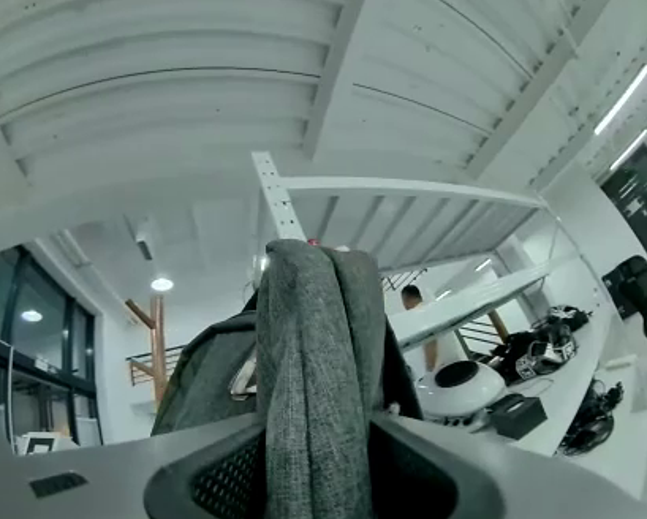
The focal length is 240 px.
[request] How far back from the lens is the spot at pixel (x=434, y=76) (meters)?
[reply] about 1.565m
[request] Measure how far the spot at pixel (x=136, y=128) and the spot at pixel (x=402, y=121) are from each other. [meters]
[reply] about 1.912m
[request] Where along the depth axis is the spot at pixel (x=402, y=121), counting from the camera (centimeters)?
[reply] about 185.0cm
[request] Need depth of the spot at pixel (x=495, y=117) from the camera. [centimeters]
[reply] about 210.9cm
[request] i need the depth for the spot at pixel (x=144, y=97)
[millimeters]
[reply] about 1014mm
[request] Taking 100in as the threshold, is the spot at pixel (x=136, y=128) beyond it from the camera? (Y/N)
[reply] N
